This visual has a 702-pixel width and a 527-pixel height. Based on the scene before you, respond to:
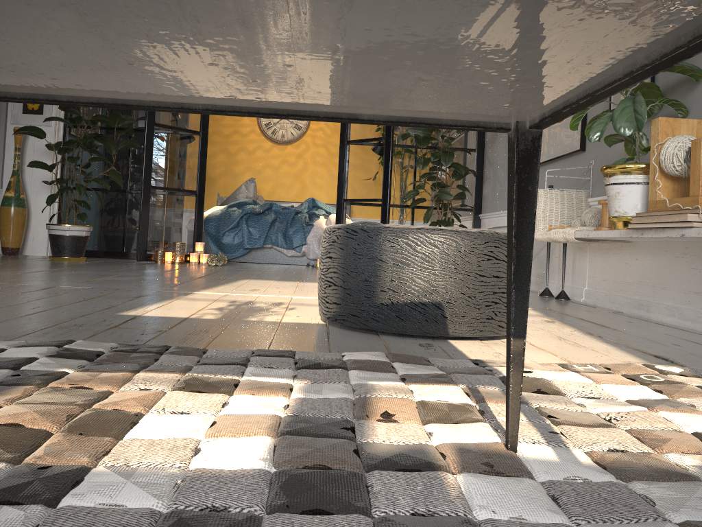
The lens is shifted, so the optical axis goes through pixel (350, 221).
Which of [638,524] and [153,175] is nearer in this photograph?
[638,524]

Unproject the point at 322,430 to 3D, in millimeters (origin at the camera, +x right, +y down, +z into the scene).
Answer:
(-40, 290, 845)

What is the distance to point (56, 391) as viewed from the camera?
0.98 metres

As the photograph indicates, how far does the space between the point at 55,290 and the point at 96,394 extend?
6.32ft

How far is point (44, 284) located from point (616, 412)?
8.78 ft

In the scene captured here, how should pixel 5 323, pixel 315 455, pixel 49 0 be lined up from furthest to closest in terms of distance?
1. pixel 5 323
2. pixel 315 455
3. pixel 49 0

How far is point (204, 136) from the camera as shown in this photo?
572 centimetres

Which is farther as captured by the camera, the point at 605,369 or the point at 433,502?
the point at 605,369

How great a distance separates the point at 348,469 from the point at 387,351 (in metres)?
0.90

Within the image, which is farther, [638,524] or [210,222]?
[210,222]

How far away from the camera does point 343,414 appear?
3.08 ft

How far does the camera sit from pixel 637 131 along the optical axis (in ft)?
8.68

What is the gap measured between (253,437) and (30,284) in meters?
2.49

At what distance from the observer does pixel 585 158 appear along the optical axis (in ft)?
11.8

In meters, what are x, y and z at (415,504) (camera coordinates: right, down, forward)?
(0.07, 0.29, 0.63)

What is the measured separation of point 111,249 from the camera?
5677 millimetres

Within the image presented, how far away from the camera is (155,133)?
5.34m

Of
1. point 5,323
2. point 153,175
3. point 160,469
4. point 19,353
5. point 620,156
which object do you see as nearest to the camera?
point 160,469

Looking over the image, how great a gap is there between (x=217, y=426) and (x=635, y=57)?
2.25ft

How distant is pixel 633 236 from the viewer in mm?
2413

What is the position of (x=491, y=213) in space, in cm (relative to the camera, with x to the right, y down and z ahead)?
(126, -7, 543)

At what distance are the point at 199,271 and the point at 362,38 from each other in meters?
4.14

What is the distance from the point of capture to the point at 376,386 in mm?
1108
